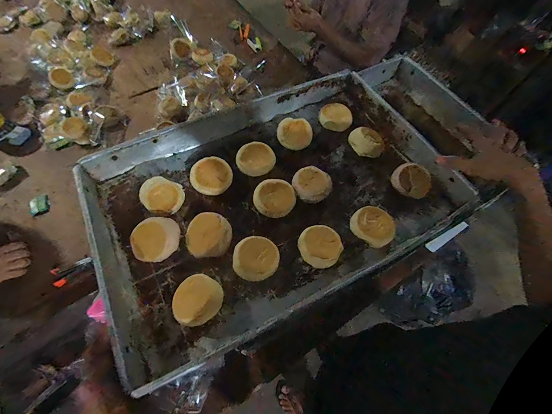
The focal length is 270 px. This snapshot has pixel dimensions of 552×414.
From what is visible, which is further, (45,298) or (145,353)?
(45,298)

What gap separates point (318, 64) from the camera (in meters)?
1.44

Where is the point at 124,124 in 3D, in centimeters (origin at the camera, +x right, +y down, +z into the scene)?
(-53.0, -28.9, 93.8)

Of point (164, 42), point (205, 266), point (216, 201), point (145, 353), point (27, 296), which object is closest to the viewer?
point (145, 353)

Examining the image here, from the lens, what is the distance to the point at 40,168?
2.760 ft

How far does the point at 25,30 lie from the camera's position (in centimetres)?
115.9

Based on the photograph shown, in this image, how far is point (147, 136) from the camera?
52.1cm

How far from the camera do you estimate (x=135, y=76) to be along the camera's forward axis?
102.9cm

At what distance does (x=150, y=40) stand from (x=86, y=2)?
1.228ft

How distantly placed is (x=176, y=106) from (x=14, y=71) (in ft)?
2.10

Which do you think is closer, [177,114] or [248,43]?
[177,114]

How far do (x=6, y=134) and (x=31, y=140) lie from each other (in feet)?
0.33

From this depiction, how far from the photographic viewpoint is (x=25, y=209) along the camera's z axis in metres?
0.77

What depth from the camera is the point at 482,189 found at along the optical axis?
0.49m

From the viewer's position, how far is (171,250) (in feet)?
1.50

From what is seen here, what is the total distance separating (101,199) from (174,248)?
175mm

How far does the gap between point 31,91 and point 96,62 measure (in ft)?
0.81

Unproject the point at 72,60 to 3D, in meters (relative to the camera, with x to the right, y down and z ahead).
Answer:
(-0.792, -0.570, 1.040)

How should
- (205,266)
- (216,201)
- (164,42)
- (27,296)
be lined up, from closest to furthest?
(205,266) → (216,201) → (27,296) → (164,42)

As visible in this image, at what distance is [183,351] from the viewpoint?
1.255 ft

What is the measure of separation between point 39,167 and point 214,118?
674 mm

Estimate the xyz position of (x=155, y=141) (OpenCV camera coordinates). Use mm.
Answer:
(-236, -128, 525)
